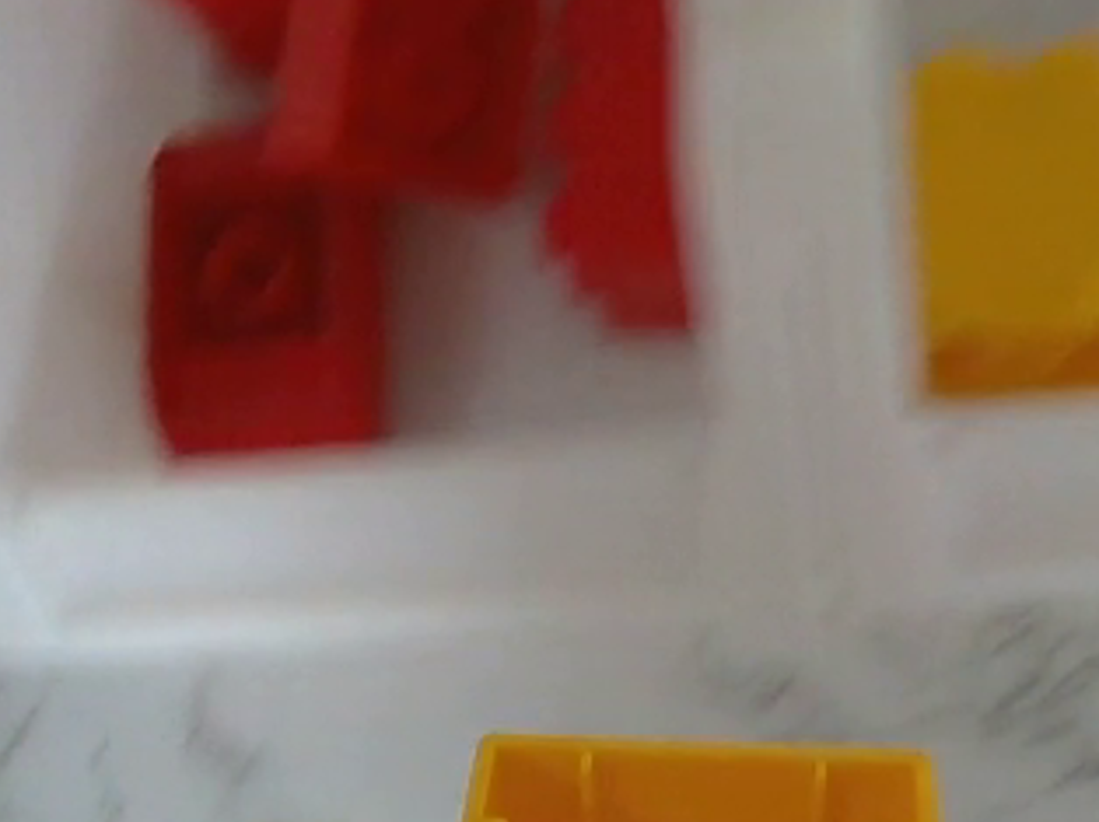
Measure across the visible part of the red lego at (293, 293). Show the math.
Real size: about 3.5 cm
Edge pixels: (152, 293), (383, 293)
Apparent size = 383 - 152 = 231 px
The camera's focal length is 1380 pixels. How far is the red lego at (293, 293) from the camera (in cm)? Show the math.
Distance from the camera = focal length * real size / apparent size = 1380 * 3.5 / 231 = 20.9 cm
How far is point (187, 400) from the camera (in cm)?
20.6
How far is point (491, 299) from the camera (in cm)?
22.3
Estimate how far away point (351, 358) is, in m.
0.21
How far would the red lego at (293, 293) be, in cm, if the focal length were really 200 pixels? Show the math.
Distance from the camera = focal length * real size / apparent size = 200 * 3.5 / 231 = 3.0 cm
